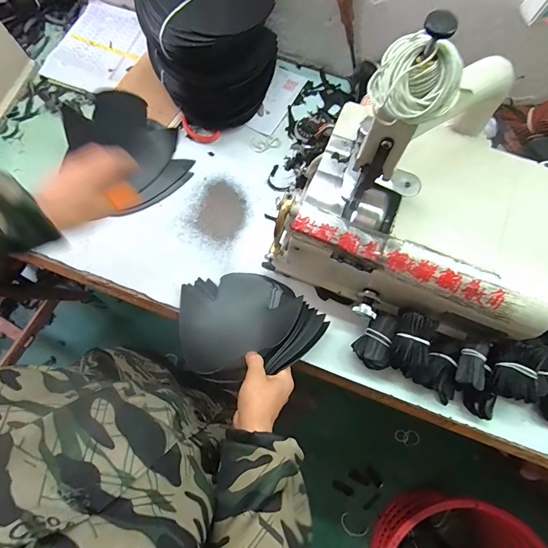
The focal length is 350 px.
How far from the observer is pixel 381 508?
114.9 centimetres

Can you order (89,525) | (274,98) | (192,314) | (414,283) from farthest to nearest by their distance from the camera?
1. (274,98)
2. (192,314)
3. (414,283)
4. (89,525)

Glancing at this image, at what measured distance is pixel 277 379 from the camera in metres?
0.459

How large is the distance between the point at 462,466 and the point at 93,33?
1609mm

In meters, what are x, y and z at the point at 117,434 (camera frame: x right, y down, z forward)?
(-0.136, 0.139, 0.304)

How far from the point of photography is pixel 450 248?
1.467 feet

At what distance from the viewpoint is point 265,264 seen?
0.543 metres

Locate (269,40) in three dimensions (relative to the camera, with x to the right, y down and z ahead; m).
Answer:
(-0.007, -0.385, 0.578)

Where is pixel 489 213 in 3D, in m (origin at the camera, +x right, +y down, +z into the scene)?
(0.280, -0.078, 0.455)

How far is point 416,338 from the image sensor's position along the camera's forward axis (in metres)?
0.481

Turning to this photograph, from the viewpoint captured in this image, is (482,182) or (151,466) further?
(482,182)

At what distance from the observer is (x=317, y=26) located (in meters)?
0.623

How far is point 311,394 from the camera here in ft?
3.945

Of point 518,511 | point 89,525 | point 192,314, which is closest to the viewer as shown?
point 89,525

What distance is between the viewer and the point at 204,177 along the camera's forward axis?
0.630 meters

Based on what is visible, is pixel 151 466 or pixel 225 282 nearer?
pixel 151 466

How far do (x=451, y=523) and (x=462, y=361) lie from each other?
2.782ft

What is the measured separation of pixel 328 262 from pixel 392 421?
37.01 inches

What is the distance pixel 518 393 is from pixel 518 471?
0.984 meters

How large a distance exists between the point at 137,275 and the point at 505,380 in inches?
22.63

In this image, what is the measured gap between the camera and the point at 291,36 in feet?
2.149

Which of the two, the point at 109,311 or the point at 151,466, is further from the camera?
the point at 109,311

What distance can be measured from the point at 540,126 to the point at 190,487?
2.413 feet
